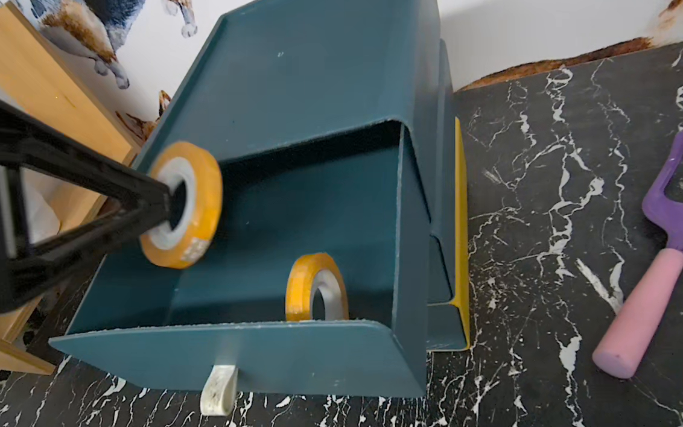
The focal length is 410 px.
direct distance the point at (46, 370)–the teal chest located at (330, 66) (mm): 565
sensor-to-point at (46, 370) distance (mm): 526
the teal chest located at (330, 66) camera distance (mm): 247
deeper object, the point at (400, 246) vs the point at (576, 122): point at (576, 122)
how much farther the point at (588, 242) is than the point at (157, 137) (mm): 75
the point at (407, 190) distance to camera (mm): 177
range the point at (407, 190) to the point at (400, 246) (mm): 28
